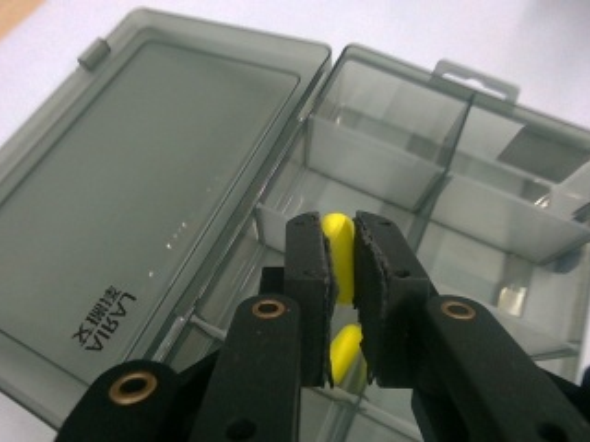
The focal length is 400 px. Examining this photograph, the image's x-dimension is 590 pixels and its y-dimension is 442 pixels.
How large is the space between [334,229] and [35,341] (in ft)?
0.51

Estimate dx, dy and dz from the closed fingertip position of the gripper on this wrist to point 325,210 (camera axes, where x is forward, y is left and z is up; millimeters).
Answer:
(91, -4, 13)

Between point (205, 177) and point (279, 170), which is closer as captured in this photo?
point (279, 170)

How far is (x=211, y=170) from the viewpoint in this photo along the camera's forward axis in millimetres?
213

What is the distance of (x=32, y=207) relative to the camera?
0.20m

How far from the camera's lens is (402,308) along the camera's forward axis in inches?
2.92

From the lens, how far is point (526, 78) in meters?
0.25

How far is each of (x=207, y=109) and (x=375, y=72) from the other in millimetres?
95

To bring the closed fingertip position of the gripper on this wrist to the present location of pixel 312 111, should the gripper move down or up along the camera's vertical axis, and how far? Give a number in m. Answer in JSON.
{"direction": "up", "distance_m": 0.058}

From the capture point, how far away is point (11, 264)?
7.57 inches

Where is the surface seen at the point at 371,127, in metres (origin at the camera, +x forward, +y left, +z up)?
(0.227, -0.044, 0.053)

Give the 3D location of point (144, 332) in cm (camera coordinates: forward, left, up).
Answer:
(15.5, 5.8, -4.3)

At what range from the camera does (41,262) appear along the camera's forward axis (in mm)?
193

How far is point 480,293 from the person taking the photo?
0.614 feet

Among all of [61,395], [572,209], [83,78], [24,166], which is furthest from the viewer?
[83,78]

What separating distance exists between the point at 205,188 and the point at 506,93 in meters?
0.16

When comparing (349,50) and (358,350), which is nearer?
(358,350)

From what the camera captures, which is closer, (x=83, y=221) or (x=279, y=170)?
(x=279, y=170)

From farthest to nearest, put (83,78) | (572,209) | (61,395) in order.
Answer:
(83,78)
(572,209)
(61,395)

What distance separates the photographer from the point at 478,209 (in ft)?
0.58

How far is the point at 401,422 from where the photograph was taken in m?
0.16

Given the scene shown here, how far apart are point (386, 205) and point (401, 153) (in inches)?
1.59

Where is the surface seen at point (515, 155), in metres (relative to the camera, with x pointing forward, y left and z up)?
(0.204, -0.114, 0.034)

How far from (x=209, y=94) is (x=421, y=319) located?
0.654 feet

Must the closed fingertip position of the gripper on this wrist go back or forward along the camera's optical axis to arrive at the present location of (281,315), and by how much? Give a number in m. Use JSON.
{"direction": "back", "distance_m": 0.045}

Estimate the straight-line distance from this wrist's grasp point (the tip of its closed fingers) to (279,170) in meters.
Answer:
0.07
